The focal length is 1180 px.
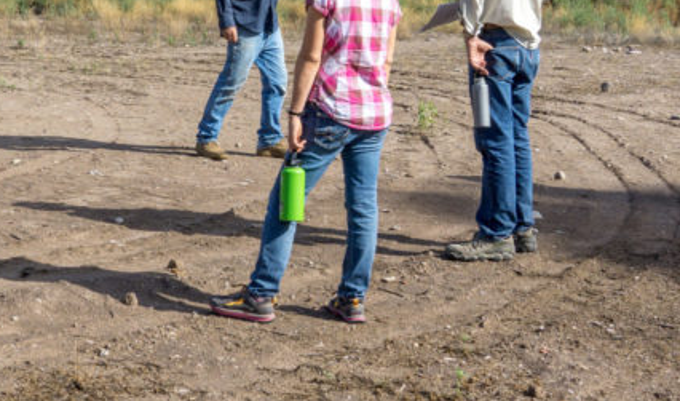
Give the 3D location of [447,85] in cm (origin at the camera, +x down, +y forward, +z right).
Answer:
(-119, 1233, 110)

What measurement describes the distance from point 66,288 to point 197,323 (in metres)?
0.78

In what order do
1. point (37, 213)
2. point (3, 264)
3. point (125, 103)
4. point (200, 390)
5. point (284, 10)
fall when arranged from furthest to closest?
point (284, 10)
point (125, 103)
point (37, 213)
point (3, 264)
point (200, 390)

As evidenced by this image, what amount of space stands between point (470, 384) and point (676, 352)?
1045 millimetres

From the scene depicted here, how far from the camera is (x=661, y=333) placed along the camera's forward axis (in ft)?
18.2

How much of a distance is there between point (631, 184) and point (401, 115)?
2.79m

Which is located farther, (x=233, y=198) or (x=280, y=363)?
(x=233, y=198)

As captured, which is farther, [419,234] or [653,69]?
[653,69]

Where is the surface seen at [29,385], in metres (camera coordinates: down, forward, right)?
(0.72, 4.52, -1.20)

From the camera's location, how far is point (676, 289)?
614 cm

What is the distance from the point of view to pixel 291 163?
5.02m

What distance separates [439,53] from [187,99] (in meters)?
4.48

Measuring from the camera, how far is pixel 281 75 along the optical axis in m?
8.72

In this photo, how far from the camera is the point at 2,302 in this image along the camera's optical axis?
5379 mm

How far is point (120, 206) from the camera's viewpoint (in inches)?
288

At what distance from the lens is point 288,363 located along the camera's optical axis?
4927mm

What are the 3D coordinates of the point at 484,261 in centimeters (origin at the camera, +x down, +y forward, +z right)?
(32, 646, 75)

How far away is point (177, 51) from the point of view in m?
14.6

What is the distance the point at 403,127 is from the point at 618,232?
10.7 ft

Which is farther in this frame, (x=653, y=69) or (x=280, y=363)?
(x=653, y=69)

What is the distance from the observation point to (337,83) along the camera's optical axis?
16.5 ft

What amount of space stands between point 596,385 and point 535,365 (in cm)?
27

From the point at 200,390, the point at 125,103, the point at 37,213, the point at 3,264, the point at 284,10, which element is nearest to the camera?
the point at 200,390
